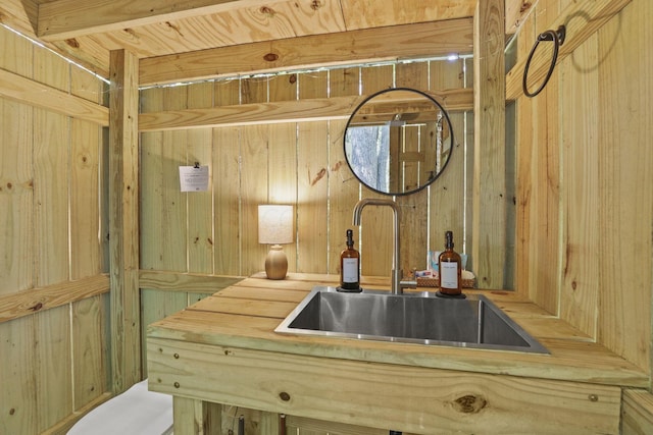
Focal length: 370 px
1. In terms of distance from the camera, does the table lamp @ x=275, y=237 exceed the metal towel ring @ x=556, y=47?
yes
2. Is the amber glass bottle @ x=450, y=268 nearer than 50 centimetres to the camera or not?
no
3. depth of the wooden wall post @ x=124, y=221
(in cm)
167.6
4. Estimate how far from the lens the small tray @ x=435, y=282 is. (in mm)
1255
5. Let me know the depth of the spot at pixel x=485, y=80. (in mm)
1287
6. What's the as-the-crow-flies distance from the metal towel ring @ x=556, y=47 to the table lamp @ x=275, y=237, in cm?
105.8
